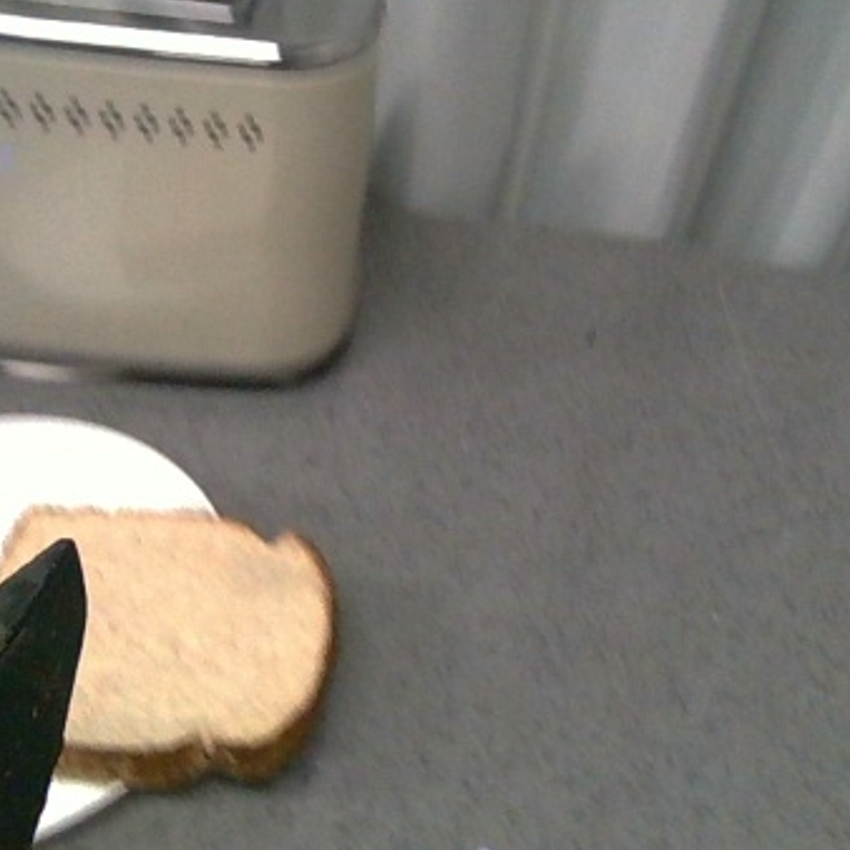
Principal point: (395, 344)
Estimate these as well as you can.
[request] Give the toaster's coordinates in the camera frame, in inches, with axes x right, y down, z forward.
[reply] (-4.8, -3.6, 15.1)
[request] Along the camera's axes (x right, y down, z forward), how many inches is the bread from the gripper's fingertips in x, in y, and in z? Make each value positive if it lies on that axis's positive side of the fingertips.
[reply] (-2.9, 3.2, 9.8)
